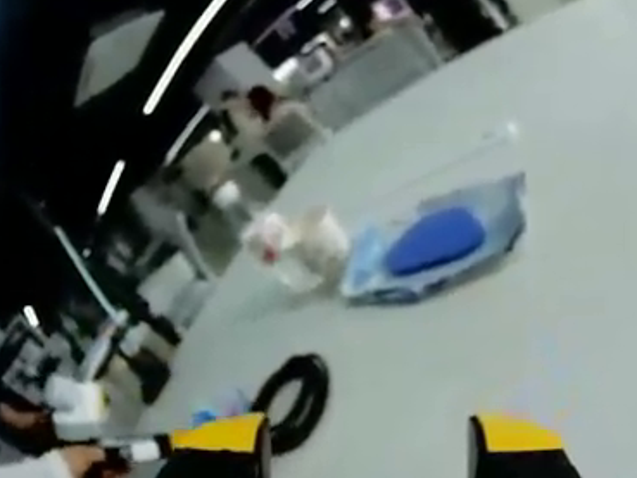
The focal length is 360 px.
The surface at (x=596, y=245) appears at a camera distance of 20.8 cm.
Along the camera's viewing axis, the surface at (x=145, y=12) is 265.1 cm out.
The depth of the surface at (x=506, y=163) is 36.8 cm.
